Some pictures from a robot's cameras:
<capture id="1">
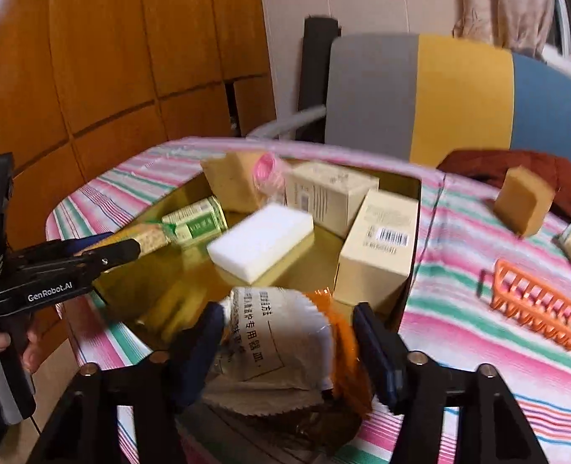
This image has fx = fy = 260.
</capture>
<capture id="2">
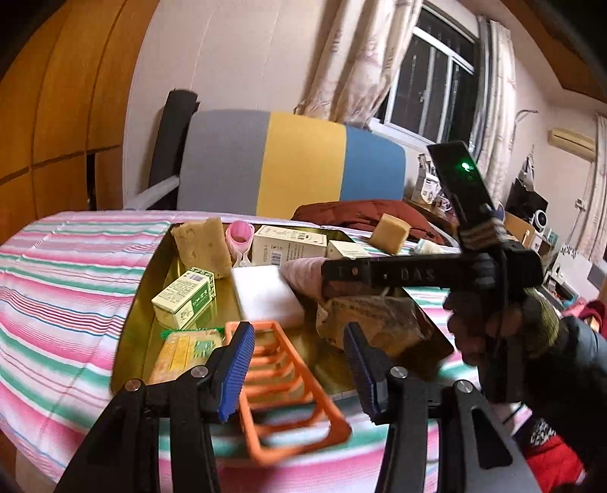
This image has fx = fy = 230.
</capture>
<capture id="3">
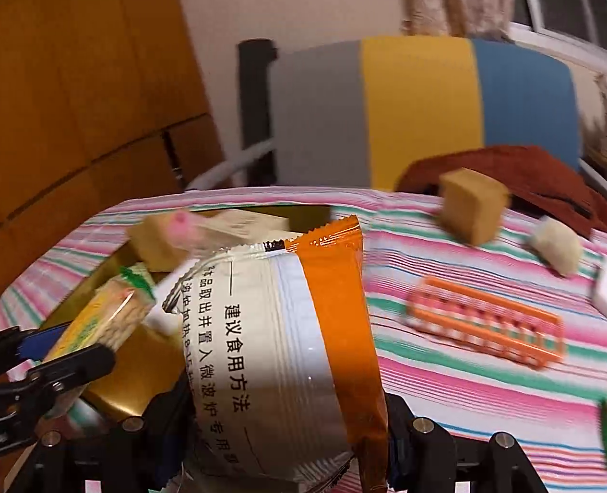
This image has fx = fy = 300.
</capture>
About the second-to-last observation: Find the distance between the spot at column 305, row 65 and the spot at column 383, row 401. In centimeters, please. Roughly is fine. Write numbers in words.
one hundred forty-nine centimetres
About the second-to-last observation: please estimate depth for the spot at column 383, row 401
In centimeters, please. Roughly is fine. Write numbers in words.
seven centimetres
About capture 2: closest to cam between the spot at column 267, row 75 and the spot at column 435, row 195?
the spot at column 267, row 75
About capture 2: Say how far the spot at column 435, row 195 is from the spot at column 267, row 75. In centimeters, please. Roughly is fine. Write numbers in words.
one hundred thirty-one centimetres
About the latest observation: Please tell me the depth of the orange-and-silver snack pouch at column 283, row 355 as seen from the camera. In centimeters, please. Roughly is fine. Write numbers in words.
seven centimetres
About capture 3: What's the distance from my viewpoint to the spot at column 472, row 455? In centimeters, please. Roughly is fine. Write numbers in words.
six centimetres
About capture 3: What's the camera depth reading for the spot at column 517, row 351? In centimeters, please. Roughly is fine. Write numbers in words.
eighteen centimetres
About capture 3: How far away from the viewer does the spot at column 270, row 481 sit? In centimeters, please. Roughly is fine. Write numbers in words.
seven centimetres
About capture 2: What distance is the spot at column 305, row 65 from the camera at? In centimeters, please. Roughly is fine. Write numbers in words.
ninety-seven centimetres
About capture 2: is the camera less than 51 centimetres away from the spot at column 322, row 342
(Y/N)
Y
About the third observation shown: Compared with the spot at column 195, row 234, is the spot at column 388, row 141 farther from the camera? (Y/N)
Y
